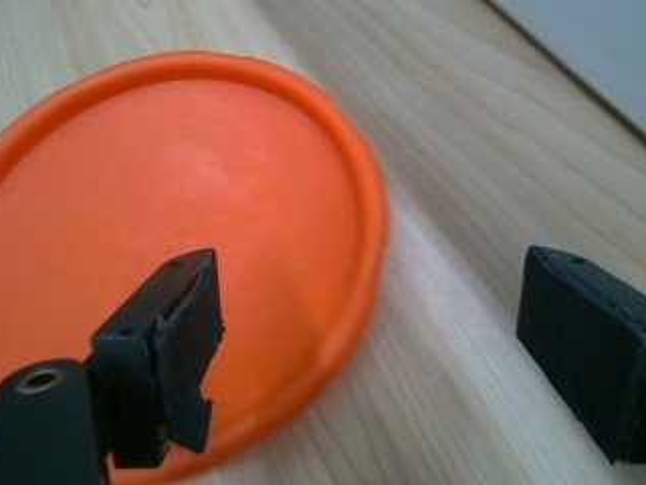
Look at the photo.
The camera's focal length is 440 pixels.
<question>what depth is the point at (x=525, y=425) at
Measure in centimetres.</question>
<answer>12.2 cm or so.</answer>
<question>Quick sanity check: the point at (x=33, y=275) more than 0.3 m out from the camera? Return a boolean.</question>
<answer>false</answer>
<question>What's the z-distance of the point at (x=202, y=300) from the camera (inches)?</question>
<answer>It's about 3.3 in away.</answer>
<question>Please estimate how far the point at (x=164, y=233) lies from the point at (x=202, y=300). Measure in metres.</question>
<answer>0.083 m or so.</answer>
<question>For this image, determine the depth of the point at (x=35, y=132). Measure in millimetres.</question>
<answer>It's 172 mm away.</answer>
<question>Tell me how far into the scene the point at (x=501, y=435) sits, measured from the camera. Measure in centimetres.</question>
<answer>12.1 cm, roughly.</answer>
